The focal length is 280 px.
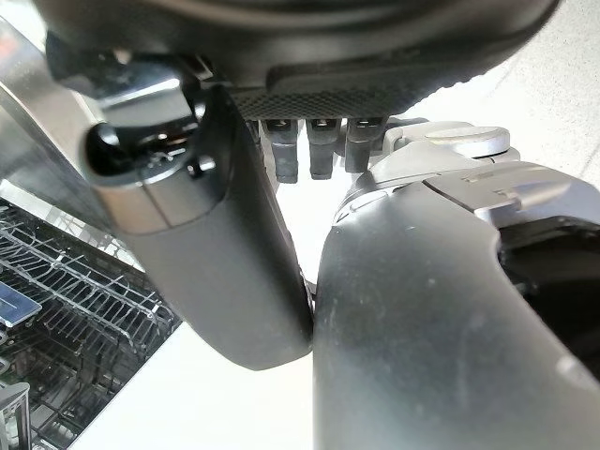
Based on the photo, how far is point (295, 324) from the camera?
0.252 feet

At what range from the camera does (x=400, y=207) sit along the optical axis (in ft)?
0.28

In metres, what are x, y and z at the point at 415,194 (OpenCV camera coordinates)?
(0.038, -0.013, 0.093)

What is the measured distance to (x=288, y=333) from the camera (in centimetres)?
7.6

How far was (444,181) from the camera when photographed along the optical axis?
0.10 metres

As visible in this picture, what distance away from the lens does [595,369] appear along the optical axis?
0.170 ft

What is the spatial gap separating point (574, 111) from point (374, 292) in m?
0.82

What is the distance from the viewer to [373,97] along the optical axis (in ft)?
0.21

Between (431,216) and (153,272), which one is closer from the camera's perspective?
(153,272)

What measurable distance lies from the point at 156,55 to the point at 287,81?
2.3cm

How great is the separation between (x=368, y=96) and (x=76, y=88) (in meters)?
0.05

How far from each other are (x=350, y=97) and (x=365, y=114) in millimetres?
14

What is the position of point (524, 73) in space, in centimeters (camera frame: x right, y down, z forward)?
(47.5, -34.0, 59.7)

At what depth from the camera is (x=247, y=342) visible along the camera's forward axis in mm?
73

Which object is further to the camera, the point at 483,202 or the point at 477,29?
the point at 483,202

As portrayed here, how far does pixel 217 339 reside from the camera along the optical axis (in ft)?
0.23

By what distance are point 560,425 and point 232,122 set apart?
0.228ft

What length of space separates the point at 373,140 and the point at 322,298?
0.10m

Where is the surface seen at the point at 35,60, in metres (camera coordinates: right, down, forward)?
(-0.150, -0.099, 0.159)

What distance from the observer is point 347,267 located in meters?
0.08
